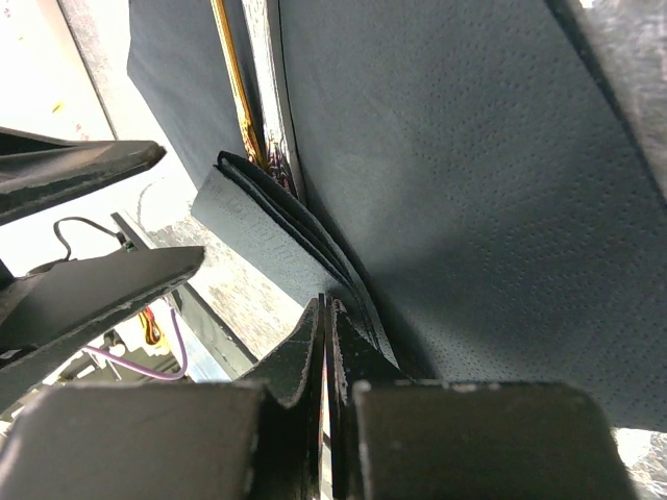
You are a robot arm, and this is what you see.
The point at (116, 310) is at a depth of 4.9 inches.
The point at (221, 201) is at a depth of 6.4 inches.
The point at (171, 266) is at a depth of 5.4 inches.
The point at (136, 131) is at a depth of 11.1 inches.
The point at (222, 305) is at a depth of 13.5 inches.
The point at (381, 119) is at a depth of 3.9 inches.
